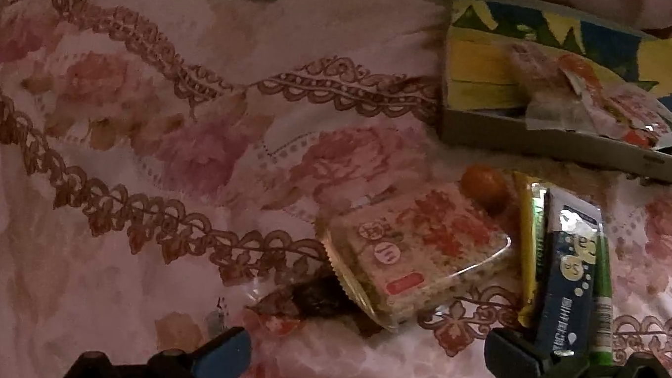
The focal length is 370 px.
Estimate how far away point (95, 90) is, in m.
0.239
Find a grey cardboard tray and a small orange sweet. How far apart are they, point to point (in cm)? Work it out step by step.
Grey cardboard tray: pixel (480, 129), depth ≈ 26.3 cm
Small orange sweet: pixel (483, 183), depth ≈ 24.3 cm
Gap across the image ≈ 4.6 cm
Depth gap = 26.3 - 24.3 = 2.0 cm
Total distance = √(gap across the image² + depth gap²) = √(4.6² + 2.0²) = 5.0 cm
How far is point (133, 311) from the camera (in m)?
0.220
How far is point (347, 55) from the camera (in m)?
0.307
